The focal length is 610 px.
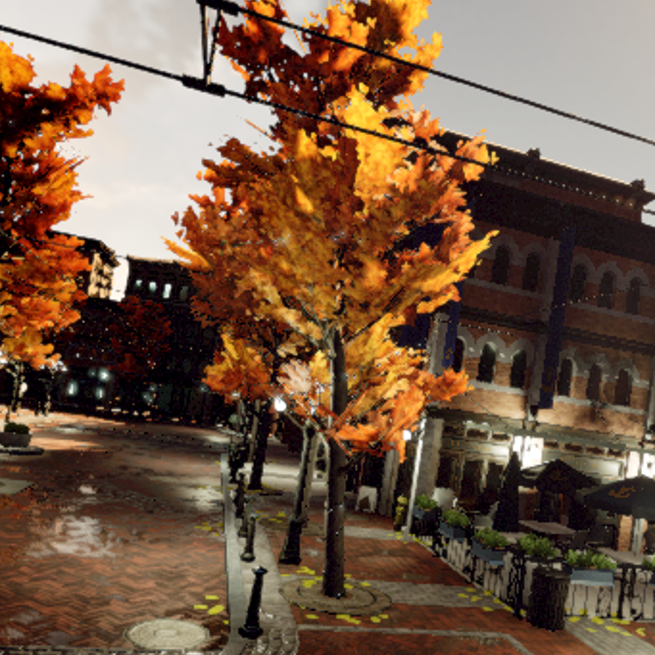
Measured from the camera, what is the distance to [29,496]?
1571 cm

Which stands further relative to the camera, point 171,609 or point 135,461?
point 135,461

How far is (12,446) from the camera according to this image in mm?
23084

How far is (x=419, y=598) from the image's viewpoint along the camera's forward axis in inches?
401

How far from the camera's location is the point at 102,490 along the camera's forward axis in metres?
17.7

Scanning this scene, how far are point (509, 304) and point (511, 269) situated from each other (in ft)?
3.25

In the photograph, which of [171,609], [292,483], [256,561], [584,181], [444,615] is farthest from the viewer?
[584,181]

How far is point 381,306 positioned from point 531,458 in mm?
9370

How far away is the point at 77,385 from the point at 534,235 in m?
50.4

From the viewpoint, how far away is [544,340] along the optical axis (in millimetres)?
16891

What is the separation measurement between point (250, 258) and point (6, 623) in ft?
19.6

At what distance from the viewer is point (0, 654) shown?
698 cm

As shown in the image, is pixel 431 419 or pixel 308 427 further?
pixel 431 419

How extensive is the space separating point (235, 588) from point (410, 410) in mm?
4052

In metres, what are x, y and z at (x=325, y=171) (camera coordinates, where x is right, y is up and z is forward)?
(0.04, 2.08, 8.68)

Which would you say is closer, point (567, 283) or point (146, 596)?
point (146, 596)

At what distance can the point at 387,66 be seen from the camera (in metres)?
11.0

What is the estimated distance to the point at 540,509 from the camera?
55.0ft

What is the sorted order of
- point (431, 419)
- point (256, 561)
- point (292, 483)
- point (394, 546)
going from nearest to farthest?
point (256, 561), point (394, 546), point (431, 419), point (292, 483)

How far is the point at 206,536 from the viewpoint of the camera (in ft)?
44.6

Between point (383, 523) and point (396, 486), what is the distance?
161cm

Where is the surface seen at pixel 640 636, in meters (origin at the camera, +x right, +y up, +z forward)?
(5.29, -5.23, 9.37)

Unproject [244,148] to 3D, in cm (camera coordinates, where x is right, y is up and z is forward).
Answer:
(-143, 326, 1208)
